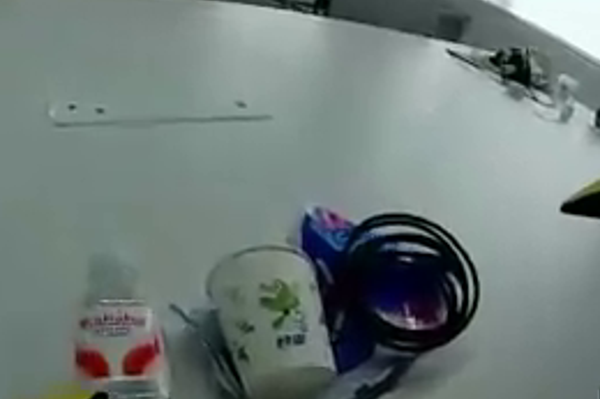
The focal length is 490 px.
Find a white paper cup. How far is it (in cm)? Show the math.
Location: (259, 289)
Endpoints: (226, 342), (323, 310)
Apparent span = √((323 − 226)² + (342 − 310)²) = 102 px
True span ≈ 5.8 cm
Depth = focal length × true span ÷ apparent span = 490 × 5.8 ÷ 102 = 27.9 cm
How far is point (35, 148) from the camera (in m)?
0.39
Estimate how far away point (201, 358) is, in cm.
28.7
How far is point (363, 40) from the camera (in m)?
1.25
